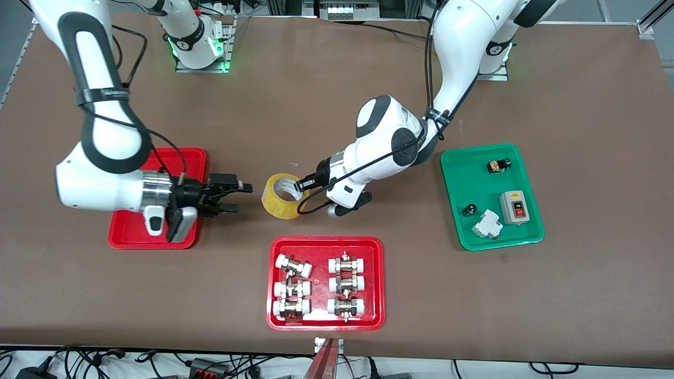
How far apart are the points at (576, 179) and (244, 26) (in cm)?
130.7
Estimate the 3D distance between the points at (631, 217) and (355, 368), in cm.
98.0
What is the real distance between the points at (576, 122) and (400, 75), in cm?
63.3
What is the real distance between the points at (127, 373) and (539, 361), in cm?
114.5
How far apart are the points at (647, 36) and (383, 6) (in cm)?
150.6
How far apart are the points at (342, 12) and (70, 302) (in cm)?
206.9
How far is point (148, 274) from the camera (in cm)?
103.2
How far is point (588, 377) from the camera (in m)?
0.949
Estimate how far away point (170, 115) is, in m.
1.211
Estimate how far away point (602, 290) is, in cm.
101.8
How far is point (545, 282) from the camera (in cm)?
102.3
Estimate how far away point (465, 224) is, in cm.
107.2
